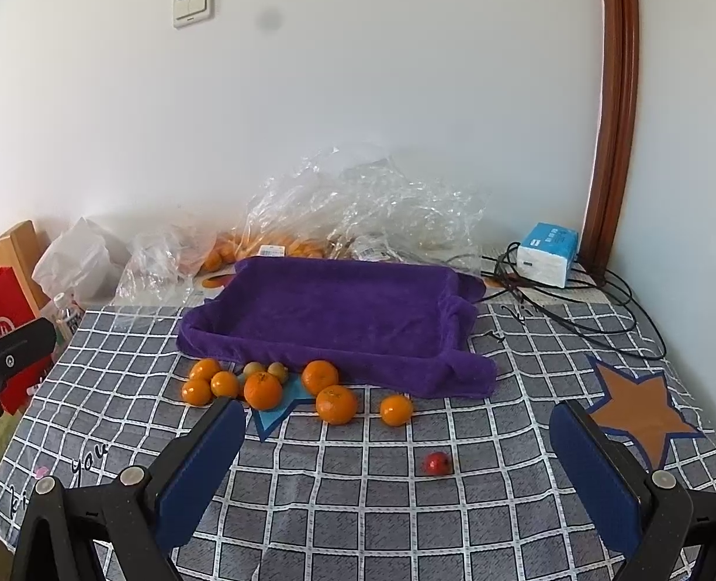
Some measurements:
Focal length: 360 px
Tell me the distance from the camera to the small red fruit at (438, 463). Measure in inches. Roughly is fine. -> 11 inches.
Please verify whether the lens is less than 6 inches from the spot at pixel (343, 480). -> No.
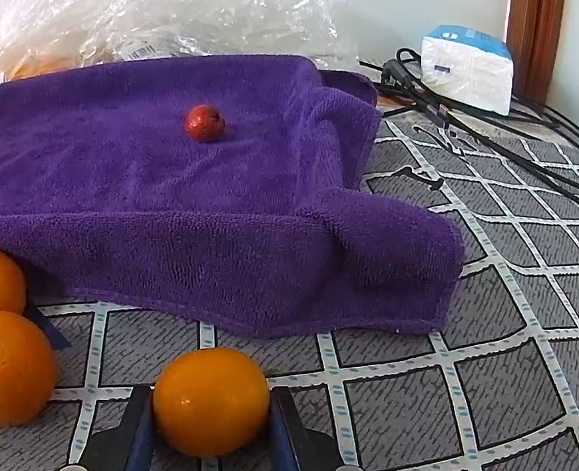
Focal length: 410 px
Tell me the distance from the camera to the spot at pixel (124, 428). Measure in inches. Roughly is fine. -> 3 inches.
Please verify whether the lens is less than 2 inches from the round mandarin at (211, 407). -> No.
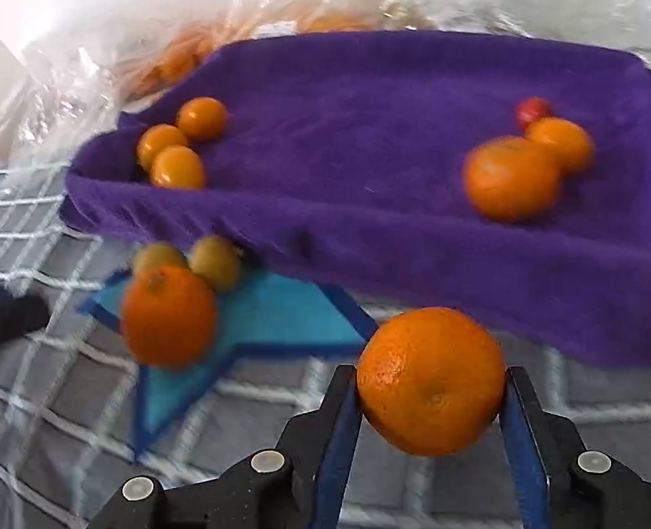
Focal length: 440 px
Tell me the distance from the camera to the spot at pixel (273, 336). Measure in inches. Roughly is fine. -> 7 inches.
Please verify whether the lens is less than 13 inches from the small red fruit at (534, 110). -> Yes.
